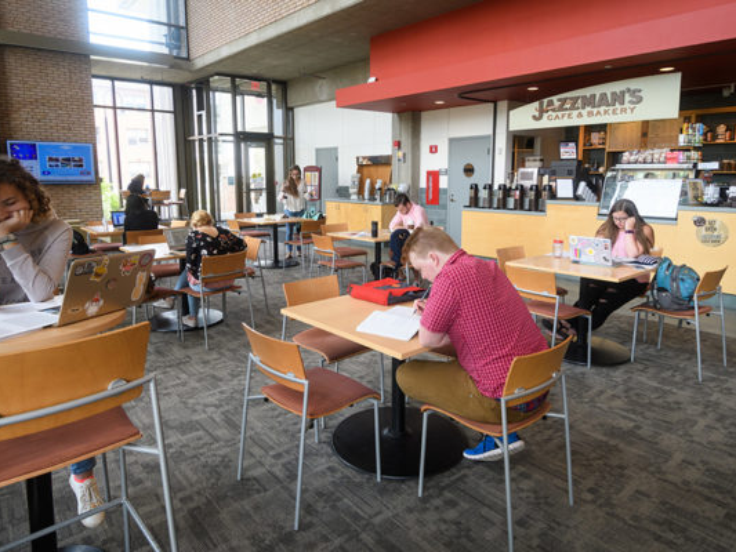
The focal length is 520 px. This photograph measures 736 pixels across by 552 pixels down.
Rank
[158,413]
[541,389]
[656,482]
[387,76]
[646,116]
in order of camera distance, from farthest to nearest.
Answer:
[387,76] > [646,116] > [656,482] > [541,389] > [158,413]

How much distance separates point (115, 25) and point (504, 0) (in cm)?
888

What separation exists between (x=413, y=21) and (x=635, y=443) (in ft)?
26.9

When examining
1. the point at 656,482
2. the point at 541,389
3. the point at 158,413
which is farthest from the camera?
the point at 656,482

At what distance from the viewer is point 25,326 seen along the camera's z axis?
204cm

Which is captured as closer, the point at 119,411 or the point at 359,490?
the point at 119,411

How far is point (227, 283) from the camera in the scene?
501 cm

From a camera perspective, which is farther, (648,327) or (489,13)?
(489,13)

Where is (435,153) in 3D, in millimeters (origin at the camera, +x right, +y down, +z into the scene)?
(1385, -2500, 10732)

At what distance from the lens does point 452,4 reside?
325 inches

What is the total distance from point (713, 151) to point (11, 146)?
12711 mm

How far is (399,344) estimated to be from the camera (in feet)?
7.58

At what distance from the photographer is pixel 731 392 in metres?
3.73

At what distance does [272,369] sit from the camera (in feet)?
7.63

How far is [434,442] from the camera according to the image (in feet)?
9.77

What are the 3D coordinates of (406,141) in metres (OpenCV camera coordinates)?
(0.80, -2.78, 10.83)

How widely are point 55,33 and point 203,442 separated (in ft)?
34.6

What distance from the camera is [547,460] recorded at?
9.34 feet

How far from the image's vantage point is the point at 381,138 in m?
12.0

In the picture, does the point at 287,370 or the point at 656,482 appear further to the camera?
the point at 656,482

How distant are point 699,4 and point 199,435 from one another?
678 centimetres

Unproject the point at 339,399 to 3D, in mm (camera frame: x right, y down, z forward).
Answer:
(-132, 565, 2401)

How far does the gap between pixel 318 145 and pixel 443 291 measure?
12.4m
